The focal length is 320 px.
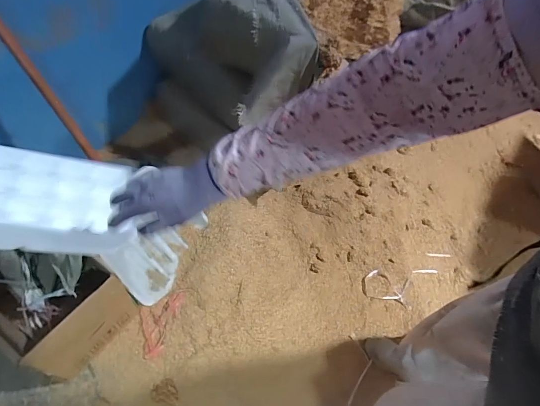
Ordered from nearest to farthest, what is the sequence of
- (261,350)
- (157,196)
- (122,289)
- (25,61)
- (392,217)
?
(157,196), (25,61), (122,289), (261,350), (392,217)

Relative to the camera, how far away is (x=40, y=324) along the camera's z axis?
1.067 m

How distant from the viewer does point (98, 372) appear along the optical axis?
104.9 centimetres

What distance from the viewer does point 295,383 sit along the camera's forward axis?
42.21 inches

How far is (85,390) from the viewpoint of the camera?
1.007 m

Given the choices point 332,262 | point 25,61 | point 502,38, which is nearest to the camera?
point 502,38

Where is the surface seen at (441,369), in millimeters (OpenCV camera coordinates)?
(477, 463, 883)

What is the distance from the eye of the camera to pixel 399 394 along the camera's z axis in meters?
0.923

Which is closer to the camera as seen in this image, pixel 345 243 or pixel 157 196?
pixel 157 196

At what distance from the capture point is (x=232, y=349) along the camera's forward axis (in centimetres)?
111.2

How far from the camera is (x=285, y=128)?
34.0cm

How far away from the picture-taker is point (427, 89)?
0.279m

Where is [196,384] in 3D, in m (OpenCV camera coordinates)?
(-0.247, 0.609, 1.037)

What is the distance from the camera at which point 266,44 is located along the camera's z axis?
1.007 m

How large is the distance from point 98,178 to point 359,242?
106.4cm

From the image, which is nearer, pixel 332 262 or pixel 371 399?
pixel 371 399

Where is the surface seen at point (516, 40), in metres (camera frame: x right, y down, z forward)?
(0.168, -0.110, 0.231)

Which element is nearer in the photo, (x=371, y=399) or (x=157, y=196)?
(x=157, y=196)

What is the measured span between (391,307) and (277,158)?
3.659 feet

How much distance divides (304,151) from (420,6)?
195.3 centimetres

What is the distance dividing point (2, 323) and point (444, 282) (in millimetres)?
1685

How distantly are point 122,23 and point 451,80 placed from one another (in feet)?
4.722

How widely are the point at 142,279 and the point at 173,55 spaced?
93.9 centimetres
